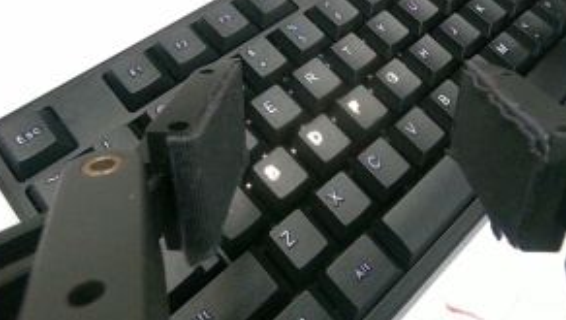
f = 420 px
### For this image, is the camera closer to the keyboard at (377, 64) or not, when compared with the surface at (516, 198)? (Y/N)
N

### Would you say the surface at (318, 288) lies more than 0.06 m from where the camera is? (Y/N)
Y

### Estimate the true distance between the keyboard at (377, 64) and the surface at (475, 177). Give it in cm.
About 7.2 cm

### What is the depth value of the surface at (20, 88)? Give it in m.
About 0.165 m

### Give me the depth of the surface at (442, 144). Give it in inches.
About 5.6 in

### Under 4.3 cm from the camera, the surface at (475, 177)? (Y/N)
N

